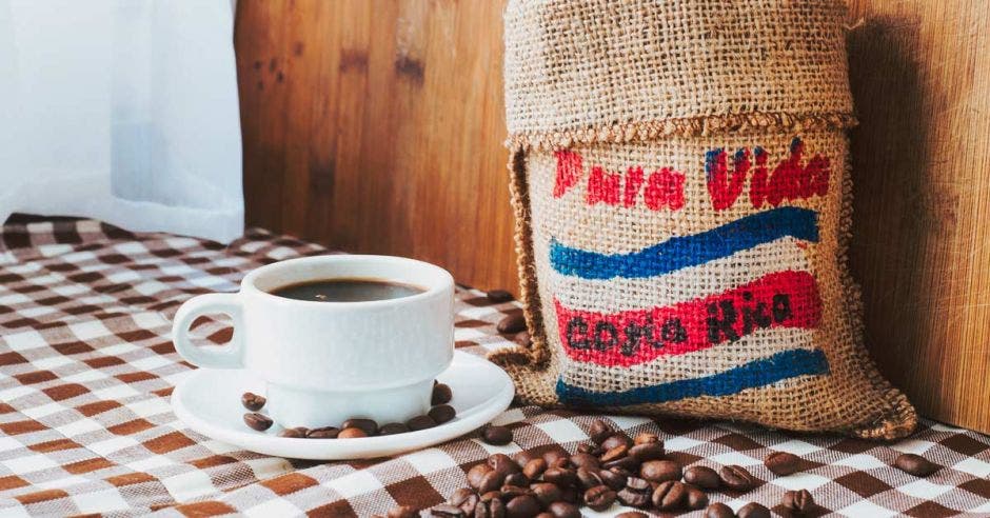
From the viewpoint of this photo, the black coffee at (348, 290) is 67.6 cm away.
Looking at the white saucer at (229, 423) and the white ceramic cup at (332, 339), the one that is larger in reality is the white saucer.
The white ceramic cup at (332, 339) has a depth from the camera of 62.4 cm.
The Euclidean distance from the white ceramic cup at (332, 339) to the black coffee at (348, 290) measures 5.5 cm.
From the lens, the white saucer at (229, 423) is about 65.2 cm away.
